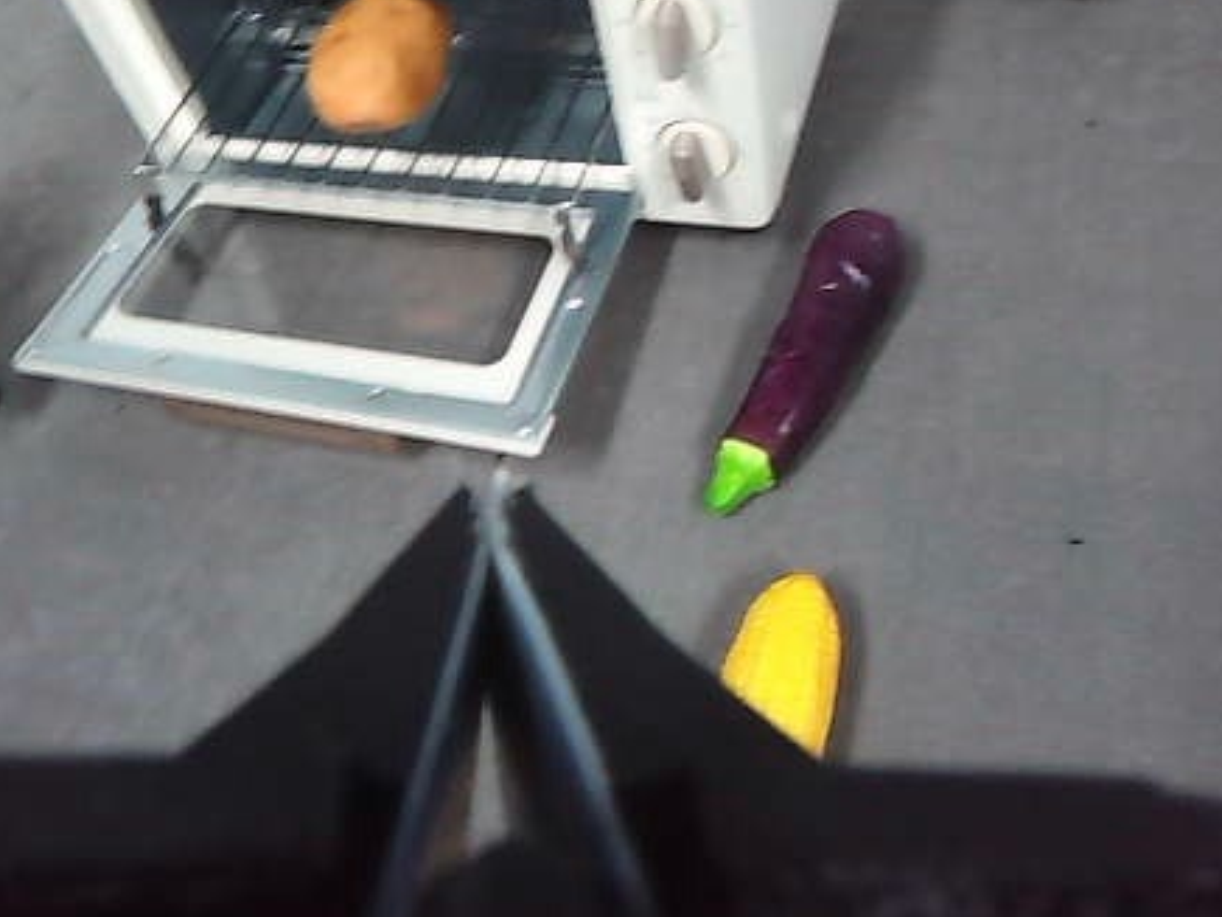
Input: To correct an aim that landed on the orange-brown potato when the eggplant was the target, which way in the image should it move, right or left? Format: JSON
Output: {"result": "right"}
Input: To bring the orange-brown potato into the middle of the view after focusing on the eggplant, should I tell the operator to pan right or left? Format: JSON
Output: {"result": "left"}
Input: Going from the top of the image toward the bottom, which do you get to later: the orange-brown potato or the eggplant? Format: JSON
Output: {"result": "the eggplant"}
